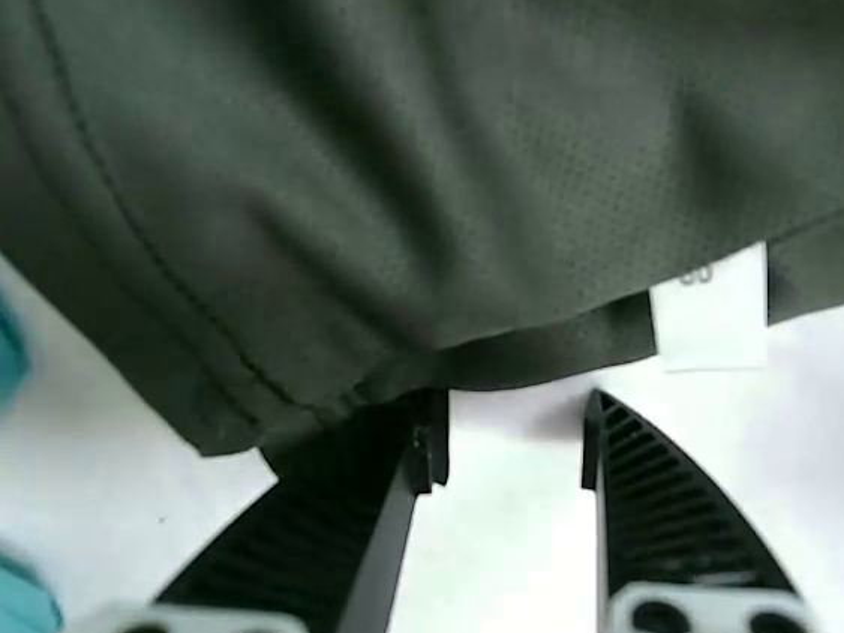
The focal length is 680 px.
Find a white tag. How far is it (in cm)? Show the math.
Location: (712, 309)
Opposite edges: (653, 310), (767, 306)
Span in pixels = √((767 − 653)² + (310 − 306)²) = 114 px
Physical span ≈ 1.8 cm
Distance = focal length × physical span / span in pixels = 680 × 1.8 / 114 = 10.7 cm
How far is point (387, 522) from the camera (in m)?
0.099
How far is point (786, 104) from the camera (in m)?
0.098
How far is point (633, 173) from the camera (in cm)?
9.9
